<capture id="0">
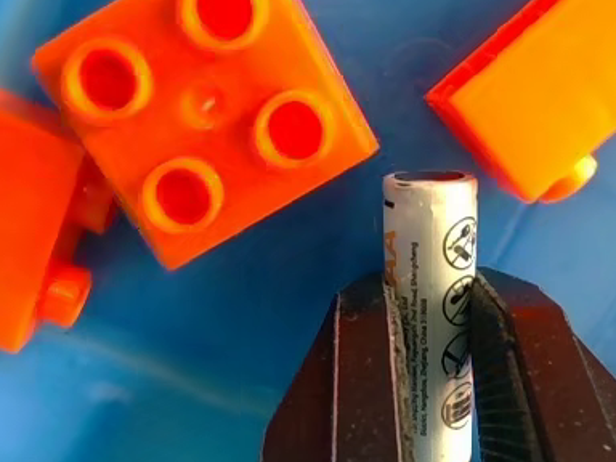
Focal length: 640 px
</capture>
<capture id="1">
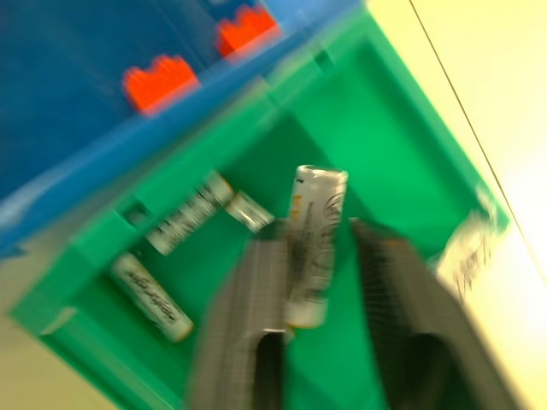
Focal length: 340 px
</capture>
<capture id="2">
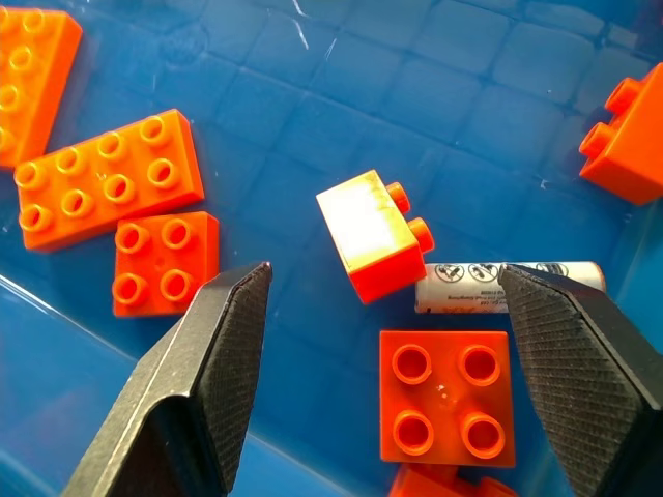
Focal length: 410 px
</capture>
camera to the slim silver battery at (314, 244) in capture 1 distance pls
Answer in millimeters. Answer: ~99 mm
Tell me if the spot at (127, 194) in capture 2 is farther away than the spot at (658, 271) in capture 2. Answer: yes
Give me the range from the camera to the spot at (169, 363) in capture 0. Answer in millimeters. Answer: ~109 mm
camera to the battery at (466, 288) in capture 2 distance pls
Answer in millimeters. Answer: ~121 mm
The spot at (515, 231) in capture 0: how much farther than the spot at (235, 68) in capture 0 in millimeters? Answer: ~27 mm
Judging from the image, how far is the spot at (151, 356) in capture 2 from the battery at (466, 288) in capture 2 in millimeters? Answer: ~89 mm
